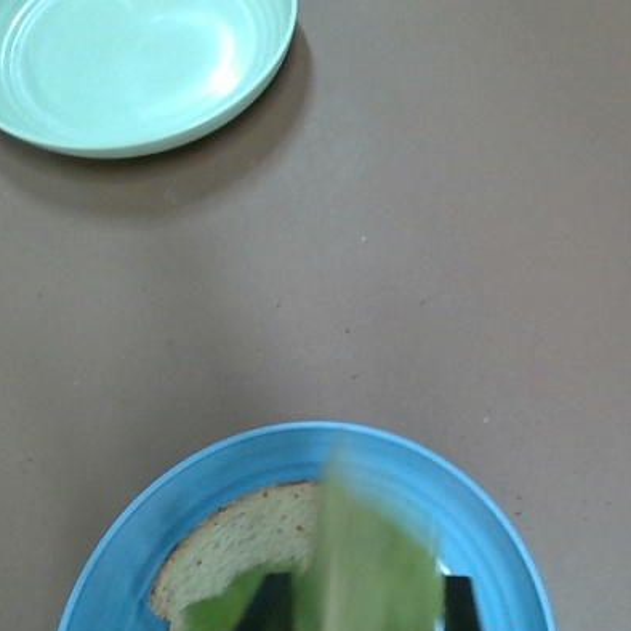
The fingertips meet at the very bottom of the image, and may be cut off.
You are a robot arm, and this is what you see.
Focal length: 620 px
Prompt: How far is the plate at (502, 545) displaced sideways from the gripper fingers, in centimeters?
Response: It's 5.0 centimeters to the right.

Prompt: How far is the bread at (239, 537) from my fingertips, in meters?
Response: I'd put it at 0.110 meters.

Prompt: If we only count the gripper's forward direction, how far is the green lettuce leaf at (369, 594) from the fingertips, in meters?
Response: Still 0.014 meters.

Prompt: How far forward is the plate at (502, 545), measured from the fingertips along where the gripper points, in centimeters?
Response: Approx. 9.5 centimeters.

